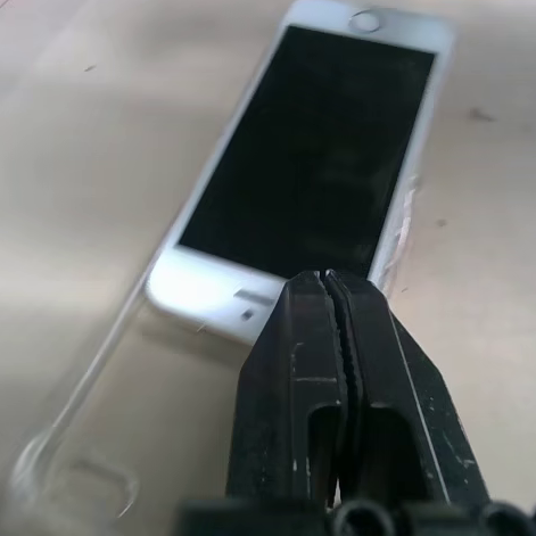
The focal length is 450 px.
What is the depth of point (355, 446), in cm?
6.3
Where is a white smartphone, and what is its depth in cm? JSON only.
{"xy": [354, 142], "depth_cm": 12.7}
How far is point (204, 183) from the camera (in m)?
0.123
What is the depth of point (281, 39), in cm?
15.2
